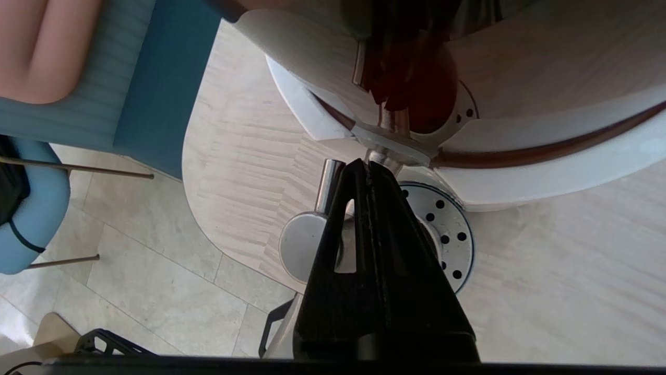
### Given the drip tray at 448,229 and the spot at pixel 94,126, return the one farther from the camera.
the spot at pixel 94,126

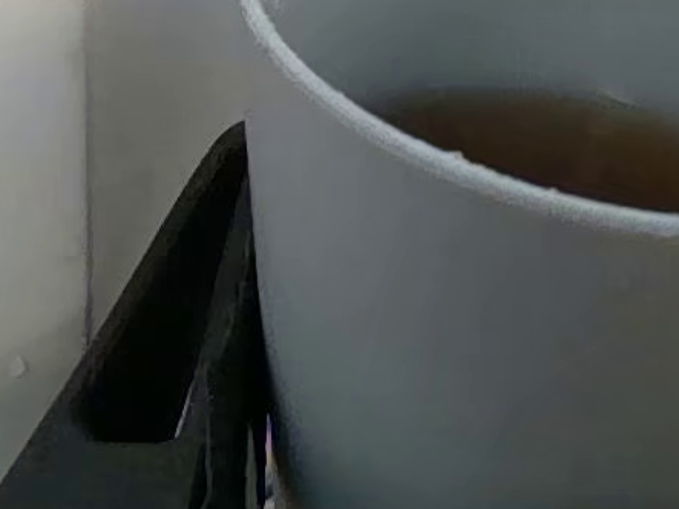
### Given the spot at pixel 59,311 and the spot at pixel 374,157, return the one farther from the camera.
the spot at pixel 59,311

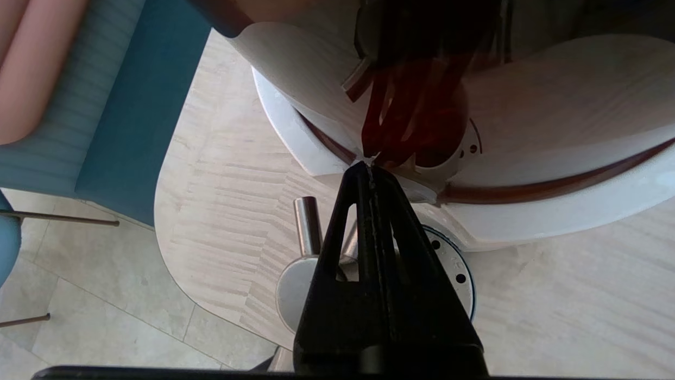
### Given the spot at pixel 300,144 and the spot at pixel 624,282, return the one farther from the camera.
the spot at pixel 624,282

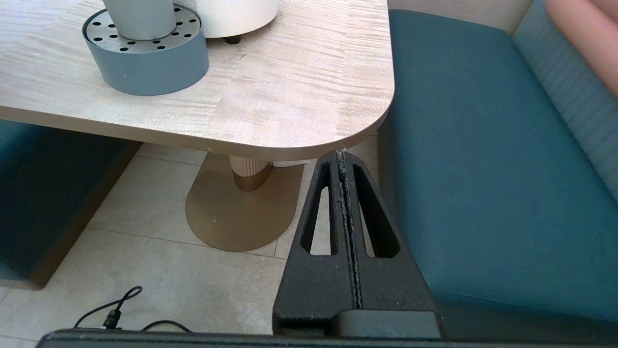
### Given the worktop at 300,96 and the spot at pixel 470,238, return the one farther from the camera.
the spot at pixel 470,238

